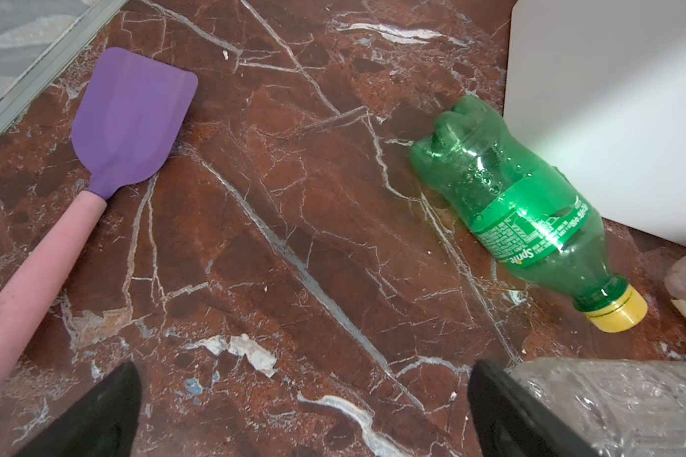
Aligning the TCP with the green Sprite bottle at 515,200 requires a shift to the right.
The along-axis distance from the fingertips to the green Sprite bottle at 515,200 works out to 4.4 in.
